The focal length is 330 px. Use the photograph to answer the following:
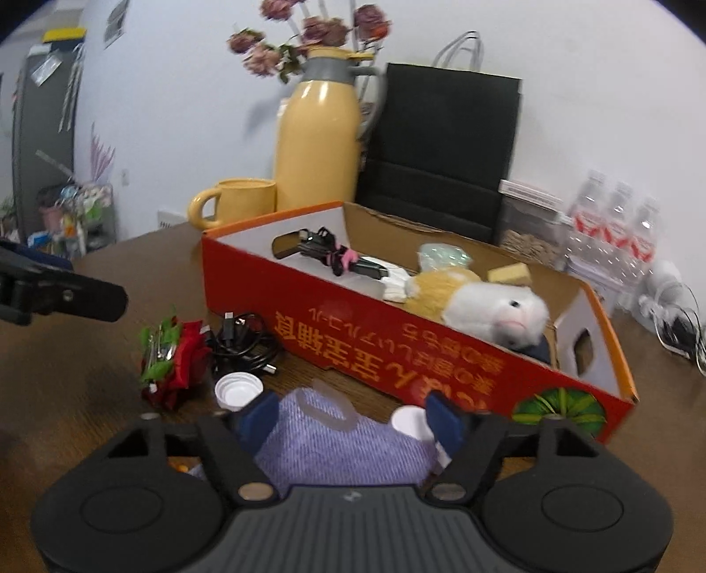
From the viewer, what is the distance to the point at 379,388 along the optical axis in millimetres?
212

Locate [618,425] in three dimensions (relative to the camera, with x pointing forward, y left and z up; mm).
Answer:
(135, -153, -62)

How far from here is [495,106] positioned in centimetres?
40.6

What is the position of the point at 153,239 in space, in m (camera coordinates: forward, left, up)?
(0.425, 0.307, 0.121)

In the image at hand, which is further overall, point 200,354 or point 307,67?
point 307,67

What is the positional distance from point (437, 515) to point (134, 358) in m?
0.239

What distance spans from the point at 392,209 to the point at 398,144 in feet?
0.404

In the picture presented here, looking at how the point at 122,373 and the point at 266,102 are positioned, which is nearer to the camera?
the point at 122,373

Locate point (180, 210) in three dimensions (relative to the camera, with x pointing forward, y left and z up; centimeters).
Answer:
(106.0, 64.8, 40.2)

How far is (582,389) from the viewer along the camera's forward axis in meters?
0.141

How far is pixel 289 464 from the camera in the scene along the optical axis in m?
0.155

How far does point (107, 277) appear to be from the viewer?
0.309m

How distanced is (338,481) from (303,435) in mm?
37

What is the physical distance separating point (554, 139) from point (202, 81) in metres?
1.040

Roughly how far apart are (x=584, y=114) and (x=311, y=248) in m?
0.579

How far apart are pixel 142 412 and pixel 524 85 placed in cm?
73.0

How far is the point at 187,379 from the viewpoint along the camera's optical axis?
0.169 meters

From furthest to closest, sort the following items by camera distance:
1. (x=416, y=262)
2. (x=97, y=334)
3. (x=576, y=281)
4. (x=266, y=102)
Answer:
(x=266, y=102) → (x=416, y=262) → (x=576, y=281) → (x=97, y=334)

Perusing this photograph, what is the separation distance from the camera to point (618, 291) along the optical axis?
399mm

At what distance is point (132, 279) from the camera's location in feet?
1.016

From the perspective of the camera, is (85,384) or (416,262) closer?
(85,384)

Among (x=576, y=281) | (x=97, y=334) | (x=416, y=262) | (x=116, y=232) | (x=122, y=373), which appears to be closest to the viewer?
(x=122, y=373)

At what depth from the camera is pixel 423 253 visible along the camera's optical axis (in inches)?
13.87
